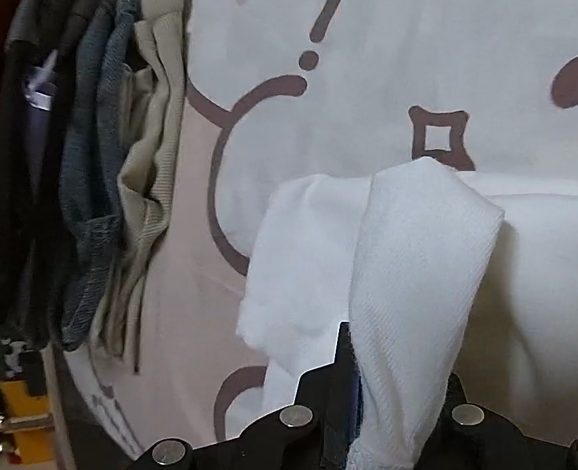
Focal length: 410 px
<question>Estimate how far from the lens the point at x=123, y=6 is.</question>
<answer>The point at x=123, y=6 sits about 26.6 cm away.</answer>
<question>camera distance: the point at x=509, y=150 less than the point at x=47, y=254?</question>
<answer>Yes</answer>
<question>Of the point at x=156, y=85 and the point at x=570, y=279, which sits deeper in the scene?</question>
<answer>Looks like the point at x=156, y=85.</answer>
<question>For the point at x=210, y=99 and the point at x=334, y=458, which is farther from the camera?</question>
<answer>The point at x=210, y=99 is the more distant one.</answer>
